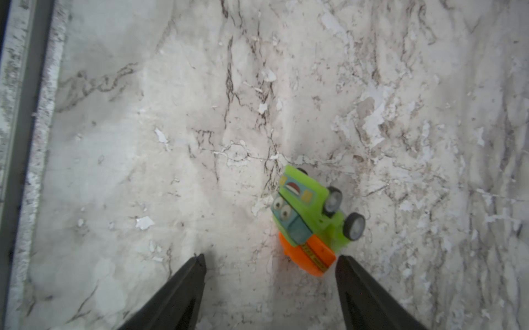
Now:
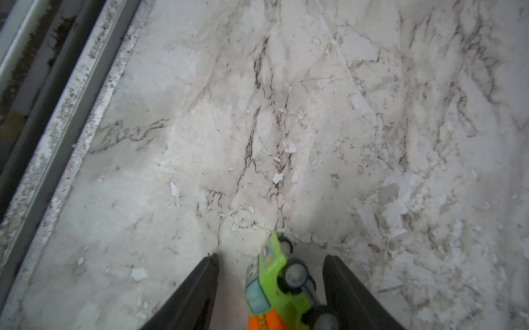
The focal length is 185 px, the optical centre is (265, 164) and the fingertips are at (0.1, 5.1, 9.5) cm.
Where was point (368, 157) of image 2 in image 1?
[344, 75]
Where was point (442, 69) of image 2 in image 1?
out of view
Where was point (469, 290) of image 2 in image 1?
[438, 179]
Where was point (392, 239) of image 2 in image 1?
[373, 148]
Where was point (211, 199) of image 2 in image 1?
[201, 139]
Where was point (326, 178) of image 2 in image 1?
[308, 101]
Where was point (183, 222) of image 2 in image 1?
[178, 166]
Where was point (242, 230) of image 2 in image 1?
[237, 163]
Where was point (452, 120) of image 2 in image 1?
[414, 30]
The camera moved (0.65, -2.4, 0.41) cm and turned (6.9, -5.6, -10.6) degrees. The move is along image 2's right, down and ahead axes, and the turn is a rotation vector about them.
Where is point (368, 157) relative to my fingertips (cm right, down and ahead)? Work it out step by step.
Match in image 1: (344, 75)
Lens distortion: small, but non-square pixels can throw off triangulation
Estimated depth ≈ 11.4 cm
Right of the camera = (x - centre x) * depth / focal length = (368 - 265) * 11.4 / 185 = 6.3 cm
Down from the camera = (y - centre y) * depth / focal length = (157 - 164) * 11.4 / 185 = -0.4 cm
Offset = (right, down, depth) - fingertips = (6.3, -0.4, 11.4) - (0.1, 5.1, 9.5) = (6.2, -5.5, 1.9) cm
Is that point where the fingertips would close? no
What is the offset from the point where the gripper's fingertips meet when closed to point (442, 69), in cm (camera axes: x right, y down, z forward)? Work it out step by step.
Match in image 1: out of view, so can't triangulate
Estimated depth ≈ 12.5 cm
Right of the camera ≈ 11.9 cm
Down from the camera ≈ -6.0 cm
Offset = (right, down, depth) - fingertips = (11.9, -6.0, 12.5) - (0.1, 5.1, 9.5) = (11.8, -11.1, 3.0) cm
Is that point where the fingertips would close? no
